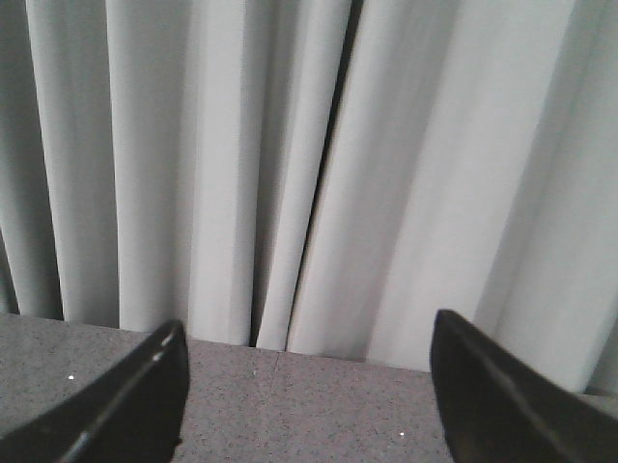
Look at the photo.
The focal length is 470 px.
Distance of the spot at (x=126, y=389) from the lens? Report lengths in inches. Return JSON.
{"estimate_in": 3.2}
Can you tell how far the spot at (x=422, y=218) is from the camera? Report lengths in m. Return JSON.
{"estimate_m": 0.611}
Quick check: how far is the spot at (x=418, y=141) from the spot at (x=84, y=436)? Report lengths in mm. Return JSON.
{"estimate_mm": 549}
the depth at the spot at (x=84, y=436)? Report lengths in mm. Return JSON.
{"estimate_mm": 68}
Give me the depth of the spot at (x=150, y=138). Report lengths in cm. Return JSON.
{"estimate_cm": 57.6}
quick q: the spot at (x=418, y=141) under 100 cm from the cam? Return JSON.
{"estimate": true}
